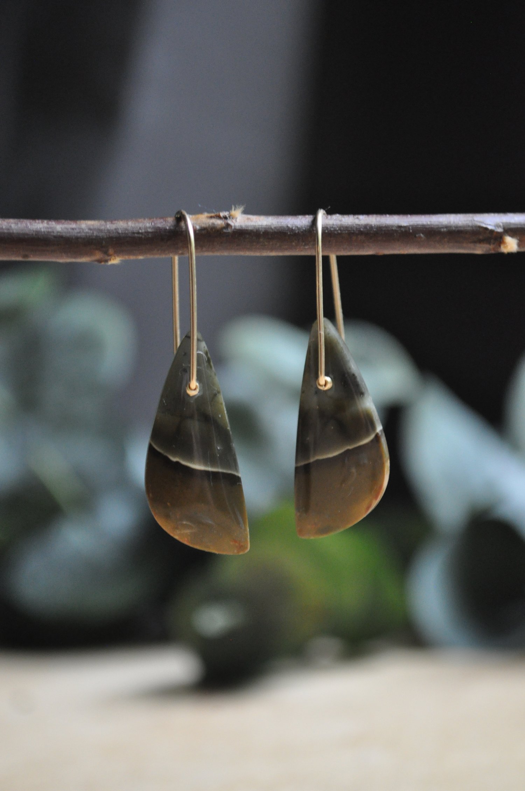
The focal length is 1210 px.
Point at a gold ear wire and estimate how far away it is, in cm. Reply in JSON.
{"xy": [192, 303], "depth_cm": 16.8}
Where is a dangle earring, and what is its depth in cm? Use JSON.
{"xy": [195, 444], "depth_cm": 16.8}
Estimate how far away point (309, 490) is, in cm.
16.8
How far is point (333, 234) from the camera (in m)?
0.16
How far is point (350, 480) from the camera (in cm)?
16.7
